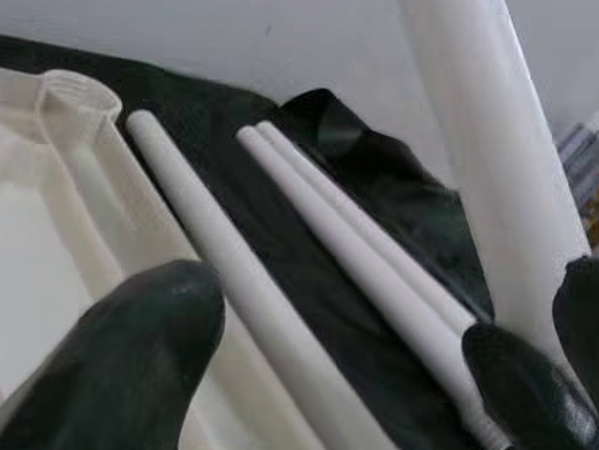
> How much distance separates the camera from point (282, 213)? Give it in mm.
490mm
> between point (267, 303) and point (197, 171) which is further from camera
point (197, 171)
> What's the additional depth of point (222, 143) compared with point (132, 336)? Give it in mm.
485mm
